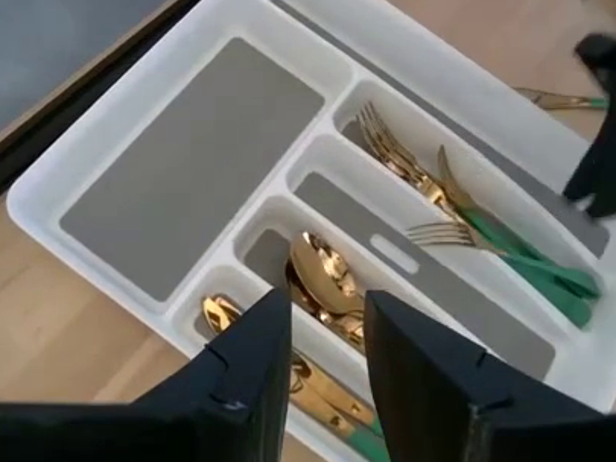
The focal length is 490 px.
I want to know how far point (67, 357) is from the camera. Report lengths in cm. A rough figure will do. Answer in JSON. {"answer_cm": 31}
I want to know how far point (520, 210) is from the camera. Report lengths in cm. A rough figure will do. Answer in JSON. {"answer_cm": 39}
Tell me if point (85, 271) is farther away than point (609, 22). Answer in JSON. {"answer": false}
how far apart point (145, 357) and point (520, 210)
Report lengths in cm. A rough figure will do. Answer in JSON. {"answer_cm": 30}
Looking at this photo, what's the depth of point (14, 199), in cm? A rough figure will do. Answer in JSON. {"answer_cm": 28}
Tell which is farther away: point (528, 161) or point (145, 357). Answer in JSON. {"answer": "point (528, 161)"}
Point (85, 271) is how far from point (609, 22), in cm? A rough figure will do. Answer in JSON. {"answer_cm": 54}
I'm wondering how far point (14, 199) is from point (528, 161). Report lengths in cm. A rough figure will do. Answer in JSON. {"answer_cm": 39}
